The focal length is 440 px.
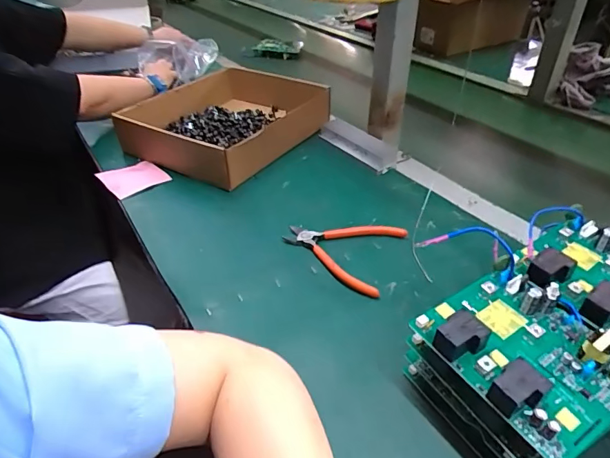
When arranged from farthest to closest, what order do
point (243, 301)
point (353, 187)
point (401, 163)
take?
point (401, 163) > point (353, 187) > point (243, 301)

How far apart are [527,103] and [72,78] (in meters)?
0.879

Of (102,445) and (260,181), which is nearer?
(102,445)

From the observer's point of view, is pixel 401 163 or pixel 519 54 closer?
pixel 401 163

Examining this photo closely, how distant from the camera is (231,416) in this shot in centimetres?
25.2

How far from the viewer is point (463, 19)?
1.129 meters

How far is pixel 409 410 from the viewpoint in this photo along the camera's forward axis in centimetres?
36.8

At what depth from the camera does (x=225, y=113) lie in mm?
730

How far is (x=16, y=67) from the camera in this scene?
64.0 centimetres

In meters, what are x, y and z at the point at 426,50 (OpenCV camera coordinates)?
(0.332, -0.490, 1.198)

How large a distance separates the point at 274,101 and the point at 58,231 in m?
0.466

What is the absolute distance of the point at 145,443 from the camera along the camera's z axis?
236mm

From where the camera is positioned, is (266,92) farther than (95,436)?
Yes

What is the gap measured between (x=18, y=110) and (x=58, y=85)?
0.068 metres

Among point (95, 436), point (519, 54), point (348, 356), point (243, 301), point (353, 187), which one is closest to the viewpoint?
point (95, 436)

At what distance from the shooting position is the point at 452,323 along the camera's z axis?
1.048 ft

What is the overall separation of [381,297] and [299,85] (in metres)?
0.484

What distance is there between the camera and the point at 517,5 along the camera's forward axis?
1.127m

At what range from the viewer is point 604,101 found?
2.979 ft

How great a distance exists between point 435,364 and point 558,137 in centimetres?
65.9

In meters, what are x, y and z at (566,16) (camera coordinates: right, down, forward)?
(0.501, -0.408, 0.838)

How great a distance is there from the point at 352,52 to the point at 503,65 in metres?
0.426

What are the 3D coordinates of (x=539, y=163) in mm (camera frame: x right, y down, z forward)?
(387, -107, 720)
